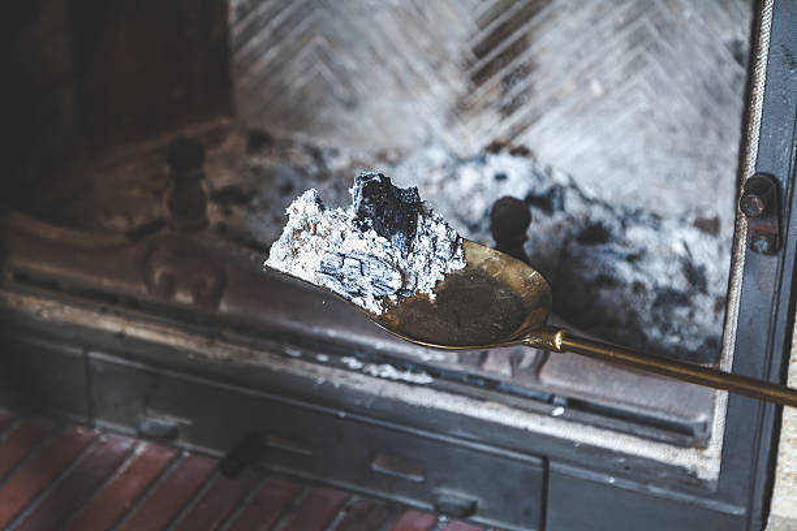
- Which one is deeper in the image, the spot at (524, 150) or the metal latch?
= spot at (524, 150)
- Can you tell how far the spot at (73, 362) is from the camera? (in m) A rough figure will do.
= 1.5
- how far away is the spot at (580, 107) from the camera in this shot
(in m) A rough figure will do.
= 1.6
